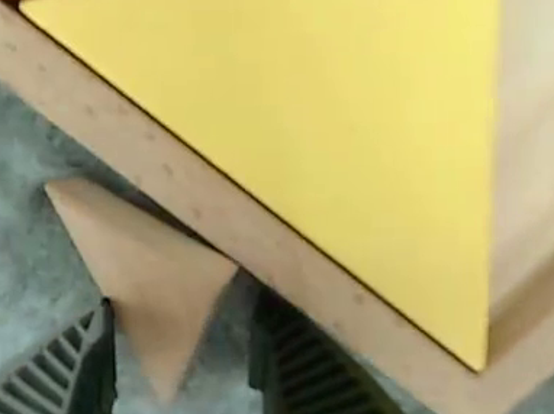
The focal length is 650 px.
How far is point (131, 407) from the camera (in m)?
0.132
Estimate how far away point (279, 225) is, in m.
0.111
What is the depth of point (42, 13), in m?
0.100
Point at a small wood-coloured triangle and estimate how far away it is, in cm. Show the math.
Position in the image: (145, 267)
Opposite edges: (102, 294), (199, 243)
Apparent span = √((199 − 102)² + (294 − 243)²) = 110 px
True span ≈ 2.1 cm
Distance from the camera = focal length × true span ÷ apparent span = 650 × 2.1 ÷ 110 = 12.4 cm
